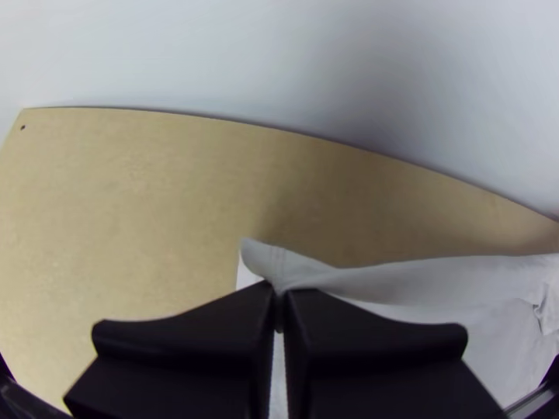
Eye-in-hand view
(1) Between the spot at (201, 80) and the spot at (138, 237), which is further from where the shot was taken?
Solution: spot at (201, 80)
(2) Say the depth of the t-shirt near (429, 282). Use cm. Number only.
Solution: 20.6
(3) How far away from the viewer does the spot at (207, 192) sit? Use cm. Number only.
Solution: 19.4
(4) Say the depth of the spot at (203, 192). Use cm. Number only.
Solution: 19.3
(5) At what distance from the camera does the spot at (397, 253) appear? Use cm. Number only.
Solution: 21.4
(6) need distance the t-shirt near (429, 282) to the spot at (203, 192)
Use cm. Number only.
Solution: 20.5
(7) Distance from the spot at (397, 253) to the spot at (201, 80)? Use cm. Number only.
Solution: 21.9
